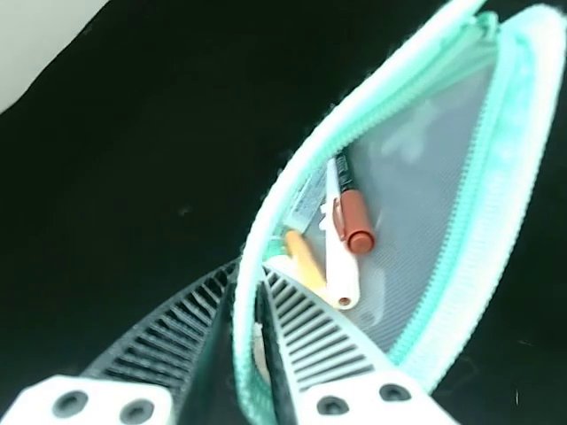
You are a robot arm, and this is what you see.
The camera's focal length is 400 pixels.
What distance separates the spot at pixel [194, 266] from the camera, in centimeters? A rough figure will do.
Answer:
Approx. 36 cm.
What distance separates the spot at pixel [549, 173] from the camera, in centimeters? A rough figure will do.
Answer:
Approx. 29 cm.
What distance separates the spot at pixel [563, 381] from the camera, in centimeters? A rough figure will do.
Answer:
Approx. 27 cm.
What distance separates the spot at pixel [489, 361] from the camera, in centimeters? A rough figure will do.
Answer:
Approx. 28 cm.
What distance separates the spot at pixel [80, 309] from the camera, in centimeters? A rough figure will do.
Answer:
Approx. 38 cm.
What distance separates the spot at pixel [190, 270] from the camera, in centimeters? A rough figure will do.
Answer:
Approx. 36 cm.
